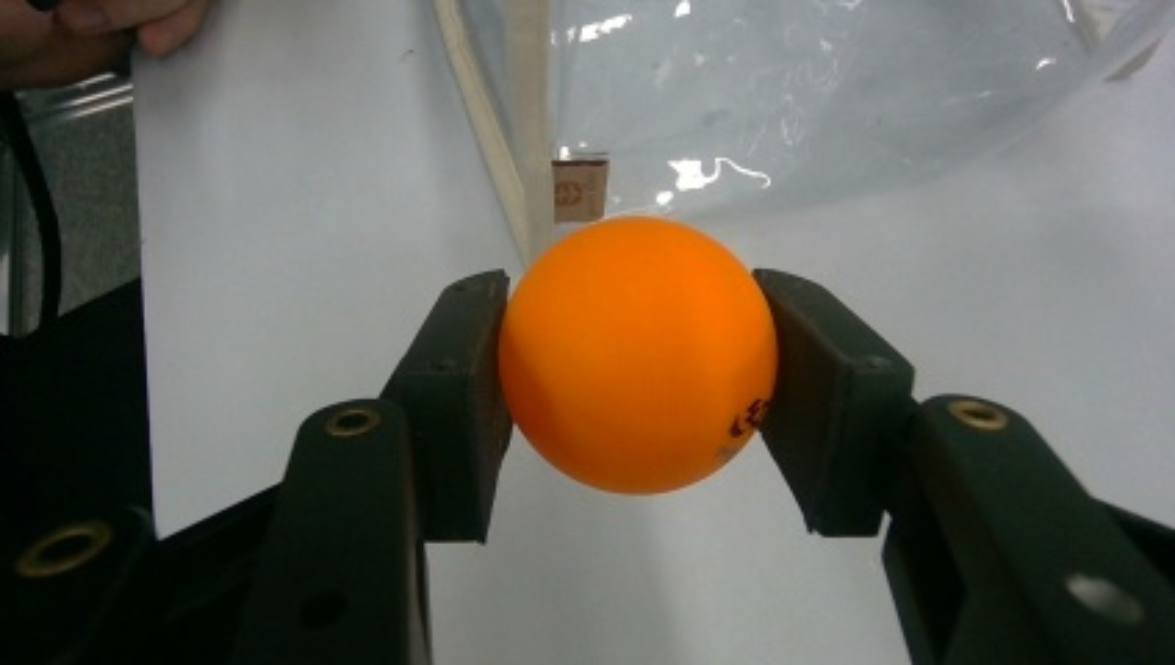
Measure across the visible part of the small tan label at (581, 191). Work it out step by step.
Actual size ≈ 1.6 cm
Edges: (555, 191), (605, 191)
Size in pixels = 605 - 555 = 50 px
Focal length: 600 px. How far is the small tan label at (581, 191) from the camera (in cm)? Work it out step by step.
Depth = focal length × actual size / size in pixels = 600 × 1.6 / 50 = 19.2 cm
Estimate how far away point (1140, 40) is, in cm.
23.4
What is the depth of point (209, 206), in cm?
25.9
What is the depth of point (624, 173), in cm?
24.3
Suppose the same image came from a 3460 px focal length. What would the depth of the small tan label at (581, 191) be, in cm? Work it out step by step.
Depth = focal length × actual size / size in pixels = 3460 × 1.6 / 50 = 110.7 cm
